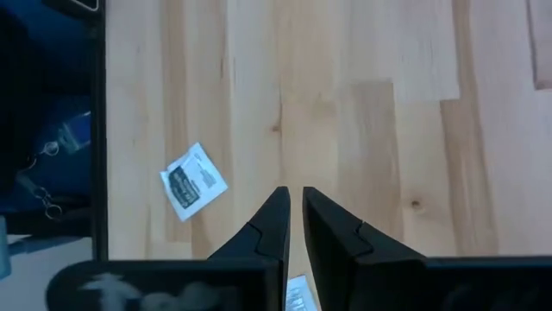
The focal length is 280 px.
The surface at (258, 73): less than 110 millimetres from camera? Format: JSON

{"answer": false}

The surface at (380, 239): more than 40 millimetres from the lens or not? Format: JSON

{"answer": true}

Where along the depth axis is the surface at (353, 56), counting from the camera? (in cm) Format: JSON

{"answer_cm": 21.9}

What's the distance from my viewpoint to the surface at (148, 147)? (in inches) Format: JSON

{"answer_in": 10.6}

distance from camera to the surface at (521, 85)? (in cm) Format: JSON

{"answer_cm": 18.7}

